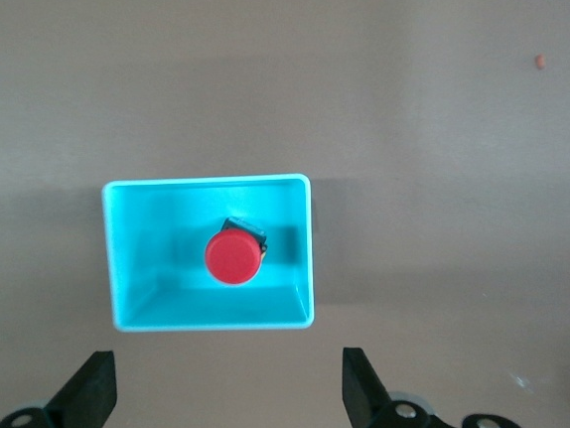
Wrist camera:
Verify: TCP axis passes within 1 centimeter of the red button located at (231, 257). (yes/no)
no
From the fingertips, how far forward (along the gripper axis) is the red button located at (231, 257)? Answer in a sentence.
Looking down the gripper's axis, the fingertips are behind the red button located at (231, 257) by 10.5 centimeters.
